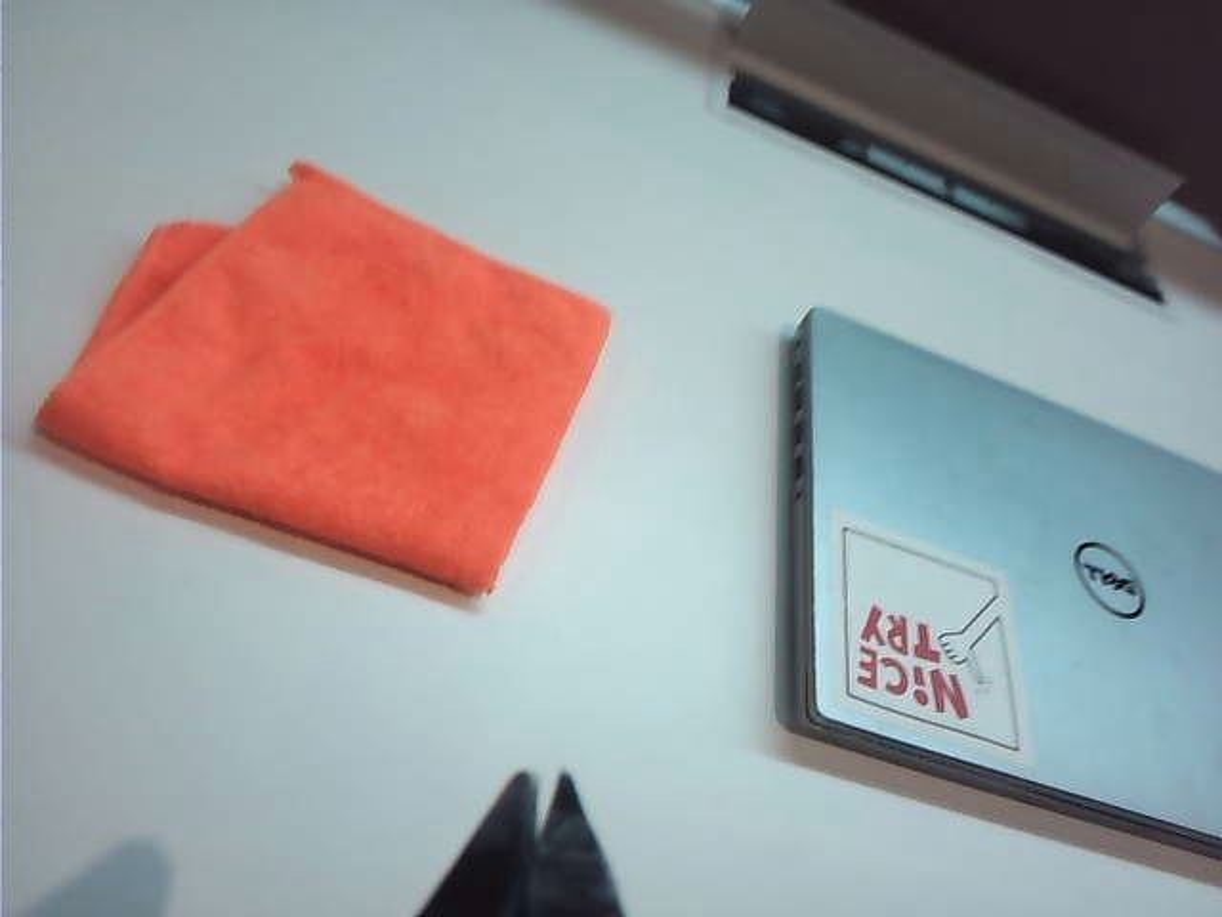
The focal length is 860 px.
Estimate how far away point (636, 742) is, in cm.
29.9
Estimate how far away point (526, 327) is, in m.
0.37
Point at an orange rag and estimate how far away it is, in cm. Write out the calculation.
Position in the image: (319, 367)
Edge pixels: (126, 275), (545, 471)
Span in pixels = √((545 - 126)² + (471 - 275)²) = 463 px
Real span ≈ 16.6 cm
Distance = focal length × real span / span in pixels = 860 × 16.6 / 463 = 30.8 cm
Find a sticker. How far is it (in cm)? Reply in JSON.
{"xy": [930, 654], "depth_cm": 34.5}
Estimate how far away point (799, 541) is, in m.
0.36
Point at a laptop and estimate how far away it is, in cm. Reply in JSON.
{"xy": [1003, 629], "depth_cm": 36.8}
